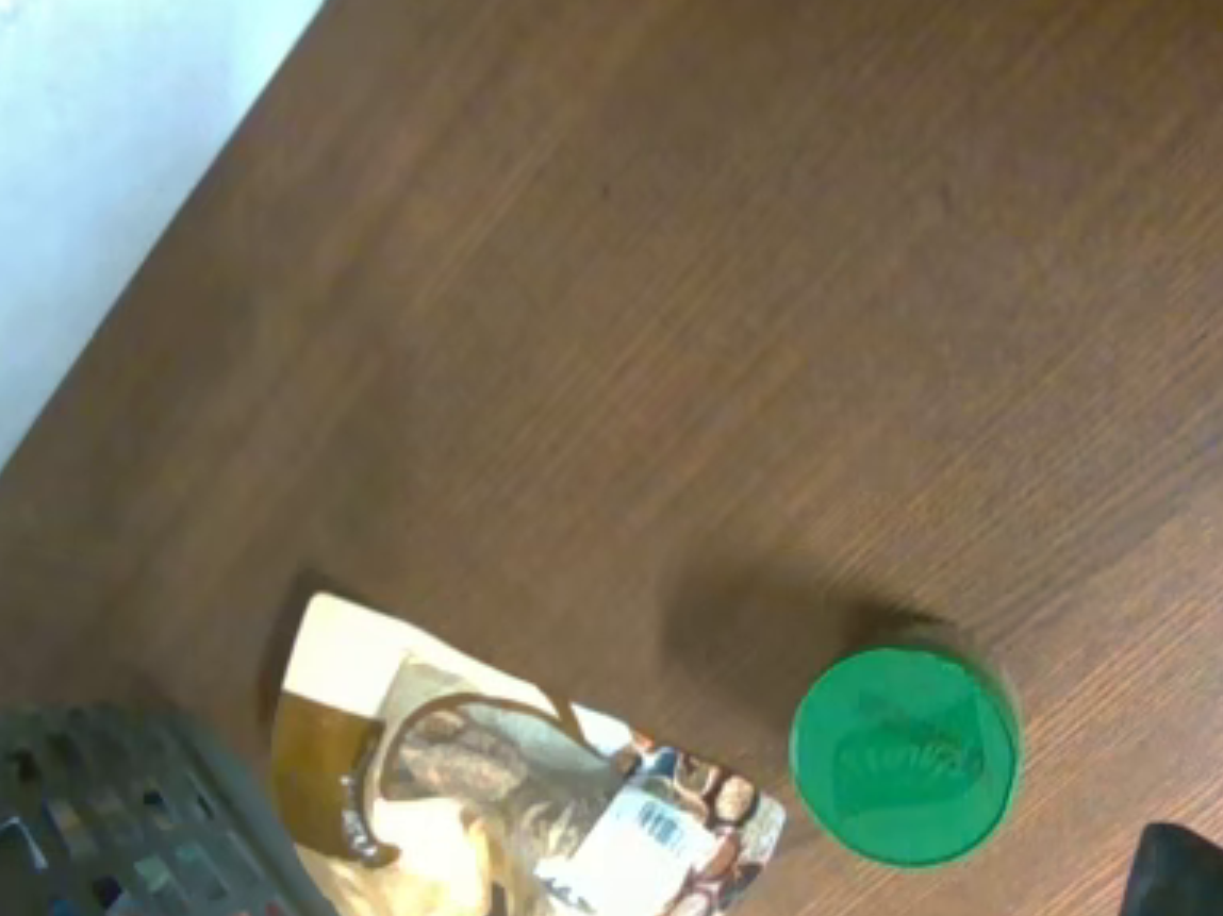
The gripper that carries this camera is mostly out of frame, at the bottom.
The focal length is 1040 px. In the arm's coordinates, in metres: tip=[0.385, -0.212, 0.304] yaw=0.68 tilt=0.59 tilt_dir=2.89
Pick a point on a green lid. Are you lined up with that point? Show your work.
Green lid: pixel (905, 742)
Where the gripper would land: (885, 643)
Gap right in the image ~ 0.005 m
Gap up in the image ~ -0.029 m
Image right, in the arm's axes = (cos(yaw), sin(yaw)) = (cos(0.68), sin(0.68)) = (0.778, 0.629)
Image up, in the arm's axes = (-sin(yaw), cos(yaw)) = (-0.629, 0.778)
Move = gap right * image right + gap up * image up = 0.005 * (0.778, 0.629) + (-0.029) * (-0.629, 0.778) = (0.022, -0.019) m
New position = tip + move = (0.385, -0.212) + (0.022, -0.019) = (0.407, -0.231) m
Distance to move = sqrt(0.022**2 + (-0.019)**2) = 0.029 m
Lined up (within 0.02 m)? 0.029 >= 0.02, so no
